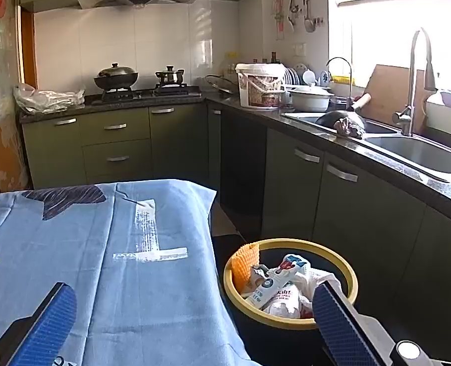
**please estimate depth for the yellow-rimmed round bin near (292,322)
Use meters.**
0.4 meters

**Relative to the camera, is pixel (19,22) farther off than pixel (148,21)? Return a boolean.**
false

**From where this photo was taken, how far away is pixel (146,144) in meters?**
2.0 meters

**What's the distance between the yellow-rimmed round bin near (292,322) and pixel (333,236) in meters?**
0.6 meters

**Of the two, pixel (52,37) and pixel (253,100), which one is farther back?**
pixel (52,37)

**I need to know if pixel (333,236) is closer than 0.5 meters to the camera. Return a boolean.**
false

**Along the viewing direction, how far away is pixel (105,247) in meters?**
0.5 meters

